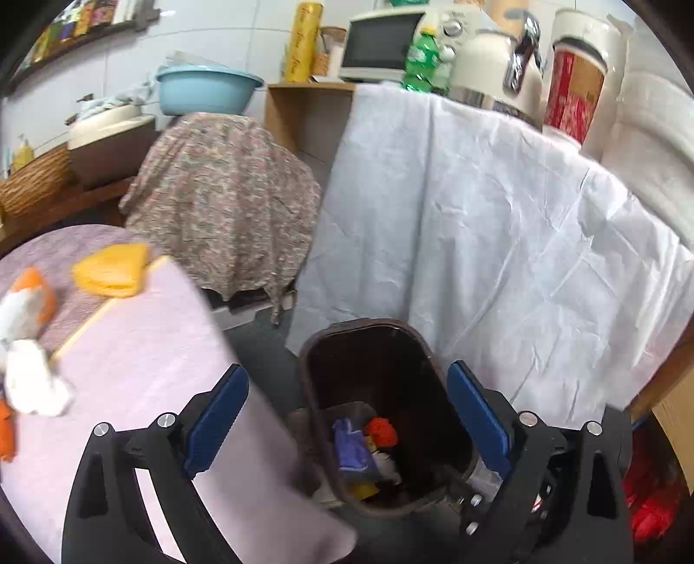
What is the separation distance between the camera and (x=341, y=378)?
512 mm

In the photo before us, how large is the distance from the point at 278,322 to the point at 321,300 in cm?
38.1

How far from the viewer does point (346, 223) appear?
55.4cm

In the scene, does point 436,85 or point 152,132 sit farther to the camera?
point 152,132

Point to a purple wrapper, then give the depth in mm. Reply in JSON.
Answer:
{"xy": [352, 451], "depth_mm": 450}

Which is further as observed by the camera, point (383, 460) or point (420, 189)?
point (383, 460)

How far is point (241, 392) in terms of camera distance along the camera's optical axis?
0.331ft

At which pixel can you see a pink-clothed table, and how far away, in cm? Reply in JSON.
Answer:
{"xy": [143, 347], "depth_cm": 16.6}

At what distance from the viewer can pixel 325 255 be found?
0.640 metres

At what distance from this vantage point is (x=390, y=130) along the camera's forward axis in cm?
42.4

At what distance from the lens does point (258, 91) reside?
32.69 inches

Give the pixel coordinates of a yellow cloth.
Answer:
(112, 270)

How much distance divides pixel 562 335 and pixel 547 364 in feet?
0.142

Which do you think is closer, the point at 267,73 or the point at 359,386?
the point at 359,386

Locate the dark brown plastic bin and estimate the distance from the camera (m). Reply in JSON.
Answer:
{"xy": [347, 339], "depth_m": 0.439}

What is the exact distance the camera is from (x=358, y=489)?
414 mm

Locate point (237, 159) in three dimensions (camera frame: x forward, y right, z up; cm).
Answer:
(58.4, -28.5, 33.9)

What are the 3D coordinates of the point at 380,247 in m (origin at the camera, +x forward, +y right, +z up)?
(0.508, 0.062, 0.083)

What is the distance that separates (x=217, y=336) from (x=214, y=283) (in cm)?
63.0

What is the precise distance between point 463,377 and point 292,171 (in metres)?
0.788

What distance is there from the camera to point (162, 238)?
1.874ft
